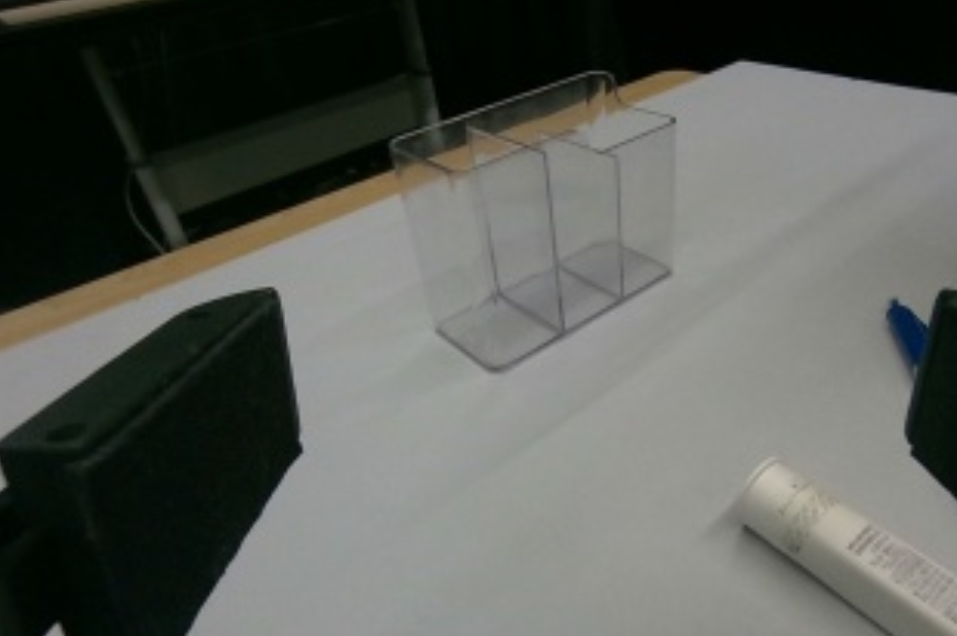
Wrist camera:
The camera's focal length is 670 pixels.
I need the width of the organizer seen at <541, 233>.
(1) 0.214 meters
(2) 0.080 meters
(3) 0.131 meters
3
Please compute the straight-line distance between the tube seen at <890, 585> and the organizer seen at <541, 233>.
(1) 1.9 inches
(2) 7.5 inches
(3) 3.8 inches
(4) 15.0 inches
2
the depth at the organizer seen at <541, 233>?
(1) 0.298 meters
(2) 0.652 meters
1
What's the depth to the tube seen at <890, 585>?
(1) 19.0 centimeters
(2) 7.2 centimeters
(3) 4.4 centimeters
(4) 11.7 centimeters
1
